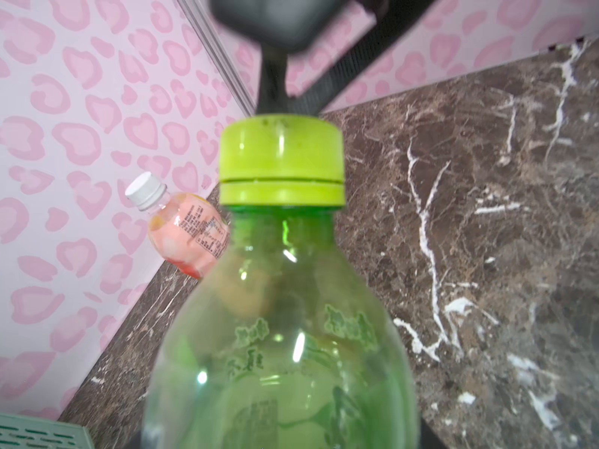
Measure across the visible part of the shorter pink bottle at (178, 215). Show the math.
Actual size ~ 6.0 cm
Edges: (155, 247), (194, 195)
Size in the image = sqrt((194 - 155)**2 + (247 - 195)**2) = 65 px
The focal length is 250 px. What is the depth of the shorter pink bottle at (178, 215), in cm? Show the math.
Depth = focal length * actual size / size in the image = 250 * 6.0 / 65 = 23.1 cm
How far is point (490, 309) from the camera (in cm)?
22.4
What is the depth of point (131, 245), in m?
0.528
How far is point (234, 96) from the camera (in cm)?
74.4
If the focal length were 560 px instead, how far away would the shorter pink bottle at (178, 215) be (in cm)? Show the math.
Depth = focal length * actual size / size in the image = 560 * 6.0 / 65 = 51.7 cm
